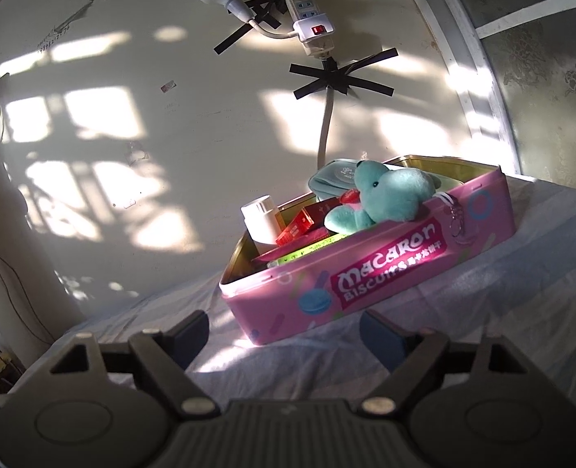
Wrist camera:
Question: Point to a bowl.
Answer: I don't see any bowl in this image.

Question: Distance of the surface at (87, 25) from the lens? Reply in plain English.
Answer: Roughly 18.4in.

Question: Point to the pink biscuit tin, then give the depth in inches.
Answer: (367, 274), 10.0in

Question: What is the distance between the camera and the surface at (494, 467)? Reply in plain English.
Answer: I'd say 1.2in.

